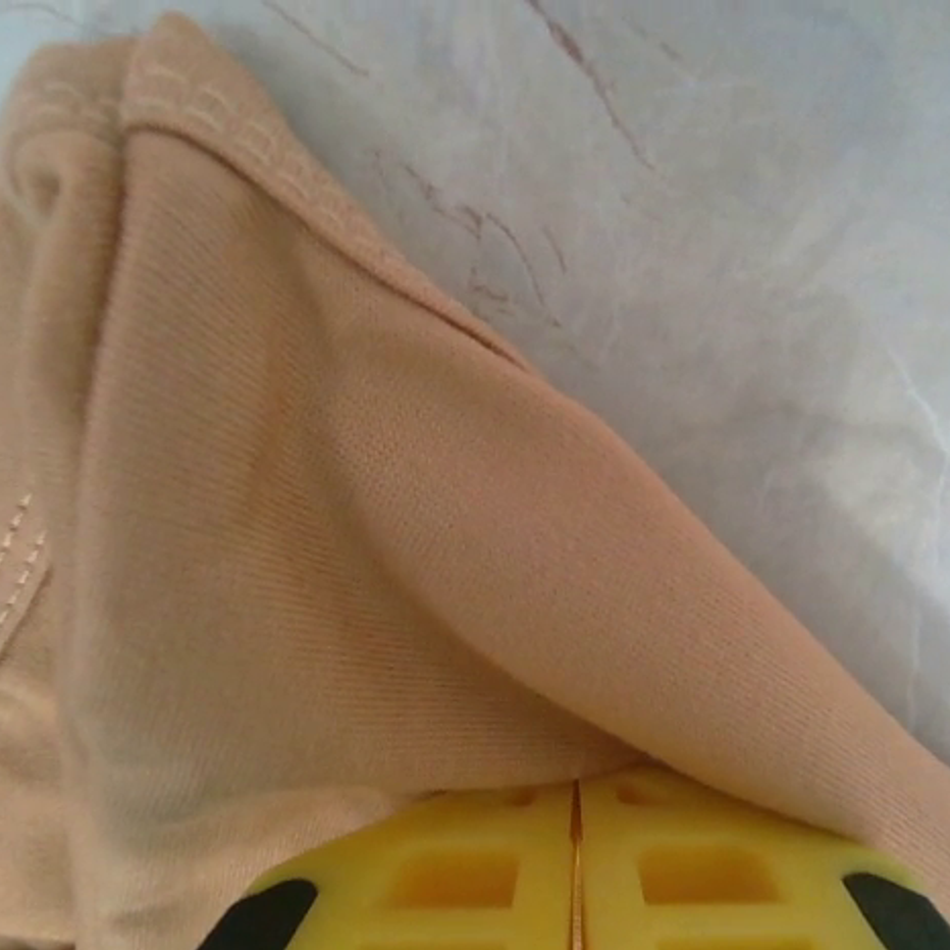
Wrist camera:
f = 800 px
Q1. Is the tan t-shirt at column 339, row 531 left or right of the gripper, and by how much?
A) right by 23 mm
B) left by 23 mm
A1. B)

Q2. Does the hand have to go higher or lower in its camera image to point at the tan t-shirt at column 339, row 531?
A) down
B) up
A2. B)

